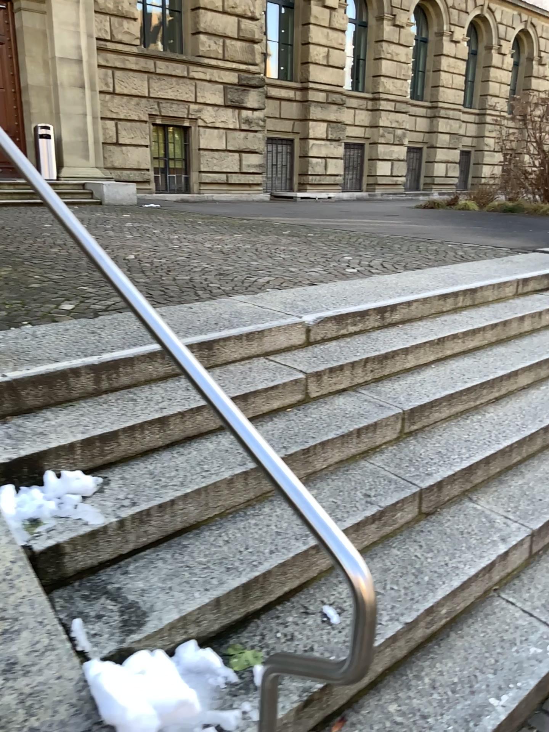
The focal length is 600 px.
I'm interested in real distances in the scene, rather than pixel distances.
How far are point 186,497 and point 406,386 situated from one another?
1.48m

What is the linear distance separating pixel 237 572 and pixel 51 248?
3805 millimetres

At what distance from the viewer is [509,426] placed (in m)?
3.10

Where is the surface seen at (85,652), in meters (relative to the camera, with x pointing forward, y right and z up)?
(1.55, -0.48, -0.75)

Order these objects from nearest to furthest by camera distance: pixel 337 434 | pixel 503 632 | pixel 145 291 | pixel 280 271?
pixel 503 632, pixel 337 434, pixel 145 291, pixel 280 271

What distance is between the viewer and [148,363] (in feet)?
8.52

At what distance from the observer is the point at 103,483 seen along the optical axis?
6.74 feet

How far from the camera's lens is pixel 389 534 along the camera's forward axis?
2.33 metres

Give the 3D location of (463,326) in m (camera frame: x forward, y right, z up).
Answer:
(3.80, 1.20, 0.20)

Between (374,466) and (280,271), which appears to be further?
(280,271)

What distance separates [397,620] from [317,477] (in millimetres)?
644

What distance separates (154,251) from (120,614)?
12.0ft

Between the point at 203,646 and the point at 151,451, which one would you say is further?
the point at 151,451

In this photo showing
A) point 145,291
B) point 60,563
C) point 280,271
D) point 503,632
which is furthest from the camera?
point 280,271

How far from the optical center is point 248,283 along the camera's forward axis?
405cm

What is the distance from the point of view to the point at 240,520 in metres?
2.15

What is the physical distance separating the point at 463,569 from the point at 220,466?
0.95 m

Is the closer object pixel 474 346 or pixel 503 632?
pixel 503 632

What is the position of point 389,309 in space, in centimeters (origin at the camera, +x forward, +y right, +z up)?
(378, 72, 31)

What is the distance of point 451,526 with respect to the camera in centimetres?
242

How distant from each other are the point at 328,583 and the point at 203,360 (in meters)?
1.18

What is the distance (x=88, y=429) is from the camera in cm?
216

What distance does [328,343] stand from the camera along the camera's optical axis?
3.26 m
